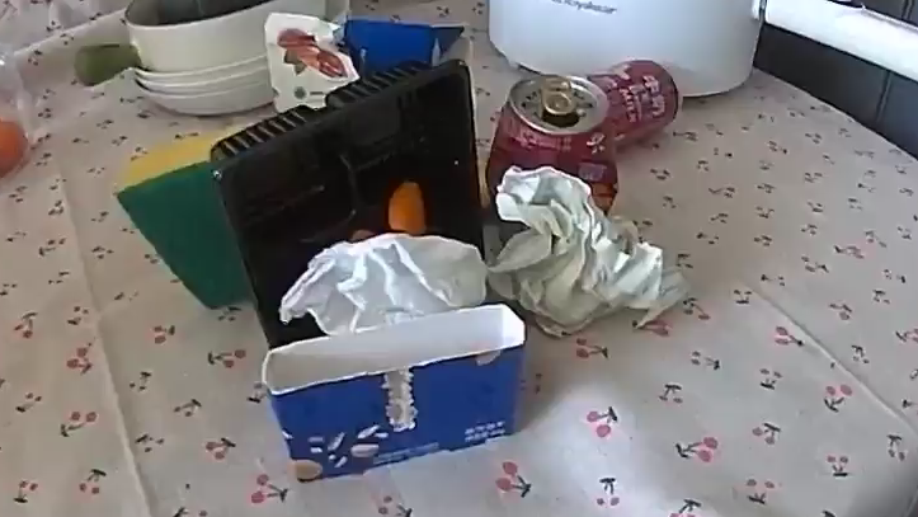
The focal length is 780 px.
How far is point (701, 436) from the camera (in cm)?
30.6
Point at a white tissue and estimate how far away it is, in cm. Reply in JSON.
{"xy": [386, 278], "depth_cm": 27.3}
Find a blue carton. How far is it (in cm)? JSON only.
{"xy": [394, 393], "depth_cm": 27.9}
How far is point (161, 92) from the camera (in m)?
0.496
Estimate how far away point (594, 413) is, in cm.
31.7
